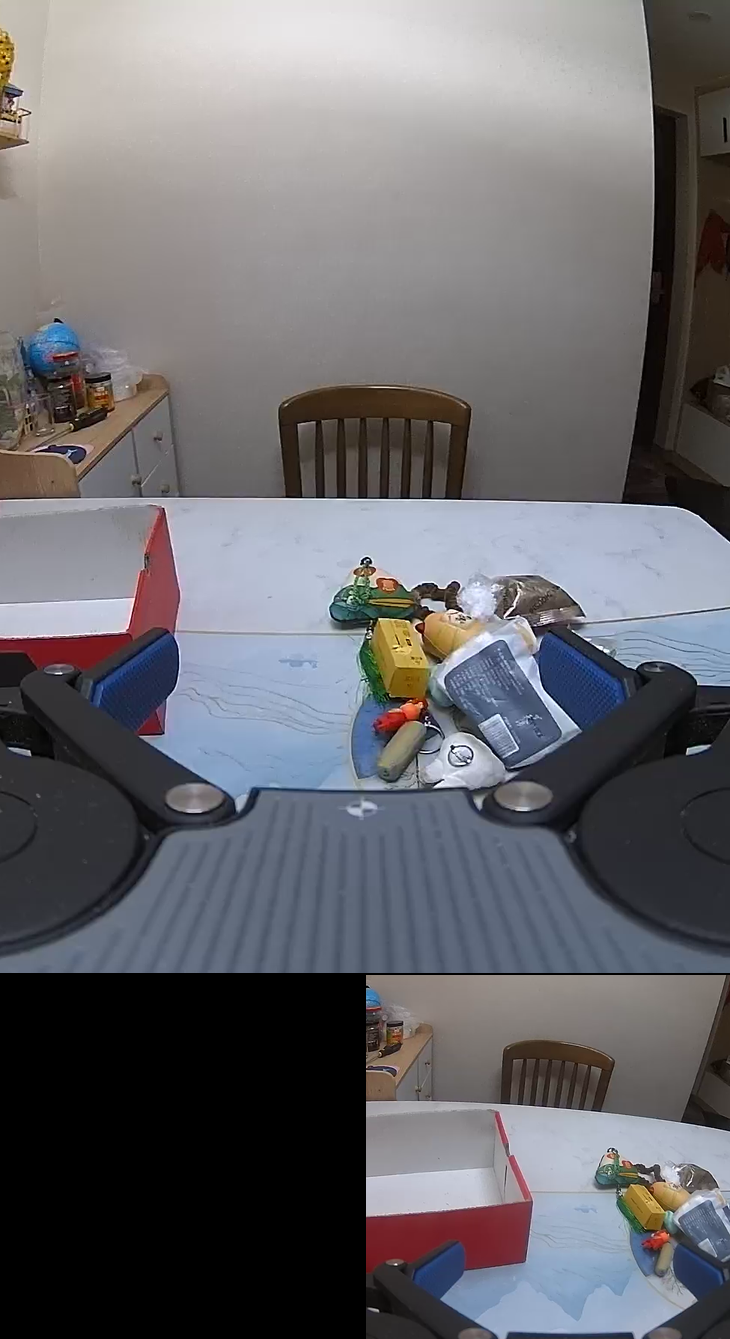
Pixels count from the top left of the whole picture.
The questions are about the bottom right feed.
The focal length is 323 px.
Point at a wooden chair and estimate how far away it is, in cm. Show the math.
Pixel: (557, 1075)
Edges: (502, 1069), (610, 1079)
Apparent span = √((610 - 502)² + (1079 - 1069)²) = 108 px
Real span ≈ 43.7 cm
Depth = focal length × real span / apparent span = 323 × 43.7 / 108 = 130.7 cm
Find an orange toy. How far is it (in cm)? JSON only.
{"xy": [655, 1242], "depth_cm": 43.4}
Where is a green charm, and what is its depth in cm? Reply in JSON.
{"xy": [615, 1170], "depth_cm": 53.6}
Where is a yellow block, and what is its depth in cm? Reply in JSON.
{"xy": [645, 1206], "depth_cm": 47.7}
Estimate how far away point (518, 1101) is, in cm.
130.1
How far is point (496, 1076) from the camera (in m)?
1.32
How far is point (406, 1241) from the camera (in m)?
0.30
